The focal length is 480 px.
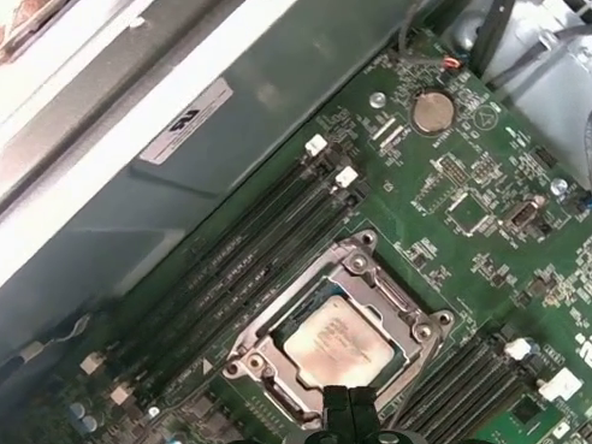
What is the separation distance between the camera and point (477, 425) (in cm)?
23.0

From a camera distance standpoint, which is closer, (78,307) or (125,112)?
(125,112)

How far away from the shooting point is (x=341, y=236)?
238 millimetres

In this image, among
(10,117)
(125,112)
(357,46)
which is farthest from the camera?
(10,117)

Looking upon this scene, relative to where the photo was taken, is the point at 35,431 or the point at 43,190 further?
the point at 35,431

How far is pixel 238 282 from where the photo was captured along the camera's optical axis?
23.7 centimetres

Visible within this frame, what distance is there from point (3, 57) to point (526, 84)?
0.29 meters

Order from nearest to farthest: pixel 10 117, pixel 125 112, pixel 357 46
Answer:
pixel 125 112 → pixel 357 46 → pixel 10 117

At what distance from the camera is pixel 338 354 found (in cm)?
23.0

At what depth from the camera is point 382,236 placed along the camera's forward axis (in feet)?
0.78

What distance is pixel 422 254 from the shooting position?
0.776 ft

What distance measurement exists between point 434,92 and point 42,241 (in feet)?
0.63

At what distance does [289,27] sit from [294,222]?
11.9 centimetres

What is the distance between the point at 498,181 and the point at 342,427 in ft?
0.54

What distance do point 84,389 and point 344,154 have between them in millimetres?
176

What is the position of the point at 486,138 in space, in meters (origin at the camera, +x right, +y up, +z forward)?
(0.096, 0.042, 0.236)

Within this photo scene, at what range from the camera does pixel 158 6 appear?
0.298 ft

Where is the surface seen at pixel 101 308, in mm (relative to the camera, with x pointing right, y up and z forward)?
(-95, -43, 238)

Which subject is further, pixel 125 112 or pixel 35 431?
pixel 35 431

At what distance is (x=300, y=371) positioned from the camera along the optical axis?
0.23 metres

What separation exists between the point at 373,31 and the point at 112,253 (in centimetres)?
14.3

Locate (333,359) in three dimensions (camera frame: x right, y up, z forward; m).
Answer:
(0.018, -0.066, 0.230)

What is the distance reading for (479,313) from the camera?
0.23 m
